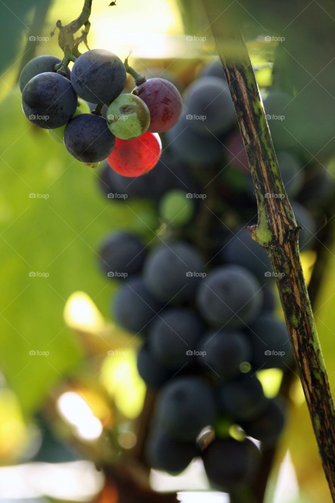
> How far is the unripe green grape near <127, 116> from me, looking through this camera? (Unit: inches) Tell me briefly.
In camera coordinates, the unripe green grape near <127, 116> has a depth of 5.6 in.
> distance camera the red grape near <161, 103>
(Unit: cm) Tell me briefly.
The camera is separated from the red grape near <161, 103> by 15.2 cm.
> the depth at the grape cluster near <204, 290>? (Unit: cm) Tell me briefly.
Relative to the camera, the grape cluster near <204, 290> sits at a depth of 19.9 cm.
